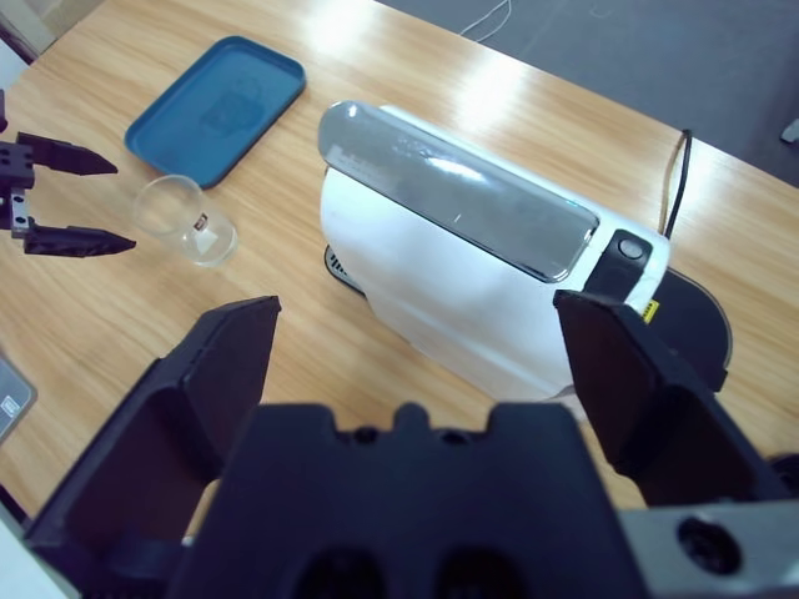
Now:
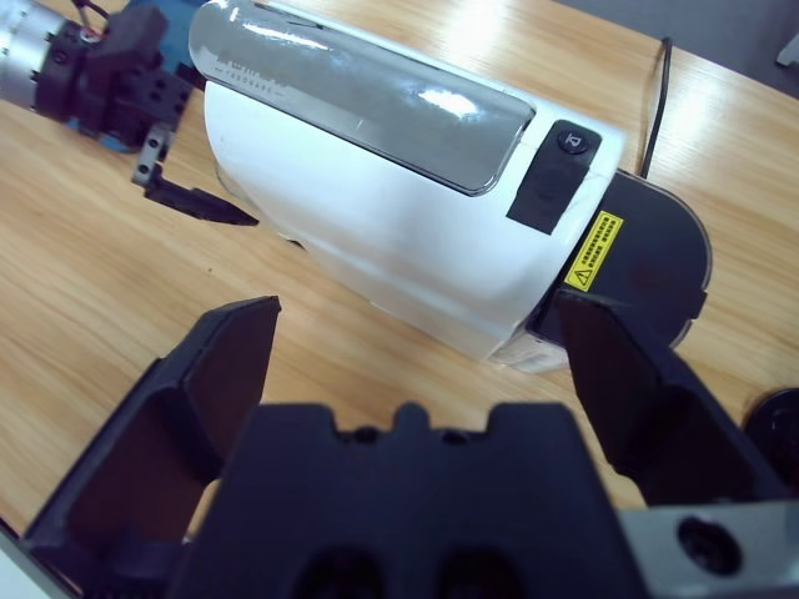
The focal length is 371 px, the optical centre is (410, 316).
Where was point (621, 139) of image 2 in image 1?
[667, 247]
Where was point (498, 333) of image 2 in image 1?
[548, 390]
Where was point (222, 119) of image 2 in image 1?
[337, 198]
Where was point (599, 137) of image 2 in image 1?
[651, 246]
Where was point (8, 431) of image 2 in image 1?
[53, 439]
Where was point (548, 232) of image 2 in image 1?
hidden
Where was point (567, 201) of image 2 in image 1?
[625, 296]
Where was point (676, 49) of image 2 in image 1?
[695, 140]
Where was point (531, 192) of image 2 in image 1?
[596, 286]
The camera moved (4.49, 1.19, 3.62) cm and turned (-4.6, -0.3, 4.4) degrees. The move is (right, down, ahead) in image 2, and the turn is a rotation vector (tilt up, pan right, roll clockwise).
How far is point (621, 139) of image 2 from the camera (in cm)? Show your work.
In image 1: (667, 247)
Lens distortion: small
Corrected for the turn = (667, 247) rotated by (4.6, 0.3, -4.4) degrees = (668, 195)
Parallax in y = 195 − 139 = 56 px
Pixels from centre = 195 − 316 = -121 px
Depth = (focal length × move down − pixels from centre × move ahead) ÷ parallax = (371 × 1.19 − (-121) × 3.62) ÷ 56 = (441.49 − (-438.02)) ÷ 56 = 879.51 ÷ 56 = 15.7 cm
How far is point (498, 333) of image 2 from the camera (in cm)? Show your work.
In image 1: (548, 390)
Lens distortion: small
Corrected for the turn = (548, 390) rotated by (4.6, 0.3, -4.4) degrees = (553, 349)
Parallax in x = 553 − 498 = 55 px
Pixels from centre = 553 − 410 = 143 px
Depth = (focal length × move right − pixels from centre × move ahead) ÷ parallax = (371 × 4.49 − 143 × 3.62) ÷ 55 = (1665.79 − 517.66) ÷ 55 = 1148.13 ÷ 55 = 20.9 cm
